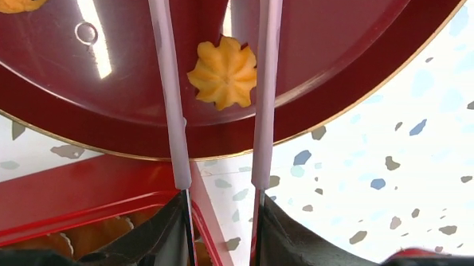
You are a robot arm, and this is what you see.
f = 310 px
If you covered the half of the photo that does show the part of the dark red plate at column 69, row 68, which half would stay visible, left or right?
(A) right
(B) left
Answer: A
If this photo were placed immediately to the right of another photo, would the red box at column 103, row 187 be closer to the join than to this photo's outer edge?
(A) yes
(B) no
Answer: A
